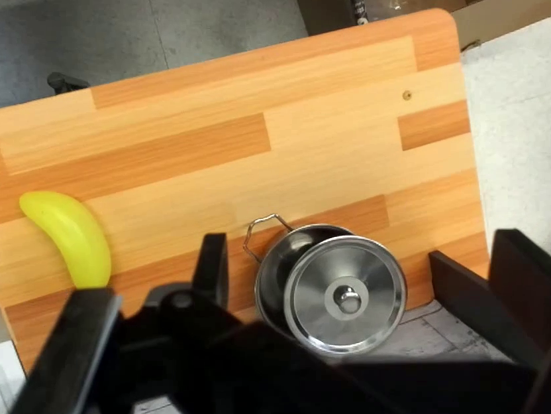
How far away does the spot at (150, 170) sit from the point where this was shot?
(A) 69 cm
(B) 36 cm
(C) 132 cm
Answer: (B)
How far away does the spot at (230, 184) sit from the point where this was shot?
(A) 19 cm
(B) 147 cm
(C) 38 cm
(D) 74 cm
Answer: (C)
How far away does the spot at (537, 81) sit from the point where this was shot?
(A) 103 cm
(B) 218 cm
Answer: (A)
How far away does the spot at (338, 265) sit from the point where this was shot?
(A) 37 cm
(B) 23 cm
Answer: (A)
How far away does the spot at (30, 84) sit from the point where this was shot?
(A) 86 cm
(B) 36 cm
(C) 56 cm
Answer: (A)
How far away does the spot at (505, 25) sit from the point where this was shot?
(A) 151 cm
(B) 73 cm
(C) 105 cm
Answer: (B)
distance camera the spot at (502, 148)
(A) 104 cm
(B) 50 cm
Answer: (A)
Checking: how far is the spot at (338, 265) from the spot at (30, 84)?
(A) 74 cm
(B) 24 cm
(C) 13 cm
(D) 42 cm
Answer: (A)
